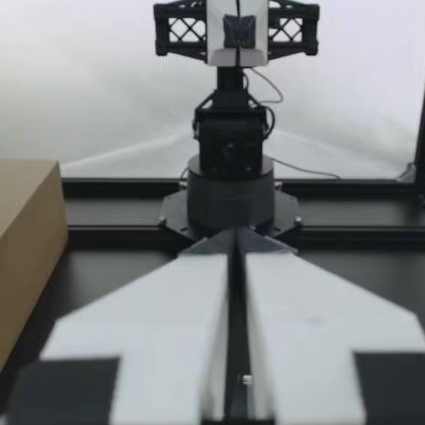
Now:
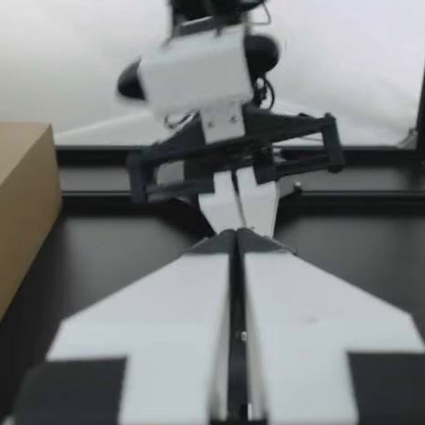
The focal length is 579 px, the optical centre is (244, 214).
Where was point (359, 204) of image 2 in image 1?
[358, 239]
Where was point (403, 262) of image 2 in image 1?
[401, 299]
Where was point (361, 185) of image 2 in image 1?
[360, 219]
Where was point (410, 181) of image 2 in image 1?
[408, 216]
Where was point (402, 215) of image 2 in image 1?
[401, 250]
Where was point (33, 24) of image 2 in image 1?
[41, 60]
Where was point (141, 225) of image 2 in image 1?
[145, 259]
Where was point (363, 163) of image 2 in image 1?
[363, 196]
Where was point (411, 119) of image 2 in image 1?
[410, 152]
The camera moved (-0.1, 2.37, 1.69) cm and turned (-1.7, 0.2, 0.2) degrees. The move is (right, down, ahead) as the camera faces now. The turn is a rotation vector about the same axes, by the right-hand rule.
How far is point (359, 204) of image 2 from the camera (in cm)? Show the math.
Match in image 1: (358, 239)
Lens distortion: small
Corrected for the turn = (358, 239) rotated by (1.7, -0.2, -0.2) degrees = (356, 221)
Parallax in y = 221 - 204 = 17 px
Pixels from centre = 221 - 214 = 7 px
Depth = (focal length * move down - pixels from centre * move ahead) / parallax = (579 * 2.37 - 7 * 1.69) / 17 = (1372.23 - 11.83) / 17 = 1360.4 / 17 = 80.0 cm
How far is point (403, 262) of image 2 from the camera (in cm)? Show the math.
Match in image 1: (401, 299)
Lens distortion: small
Corrected for the turn = (401, 299) rotated by (1.7, -0.2, -0.2) degrees = (398, 281)
Parallax in y = 281 - 262 = 19 px
Pixels from centre = 281 - 214 = 67 px
Depth = (focal length * move down - pixels from centre * move ahead) / parallax = (579 * 2.37 - 67 * 1.69) / 19 = (1372.23 - 113.23) / 19 = 1259 / 19 = 66.3 cm
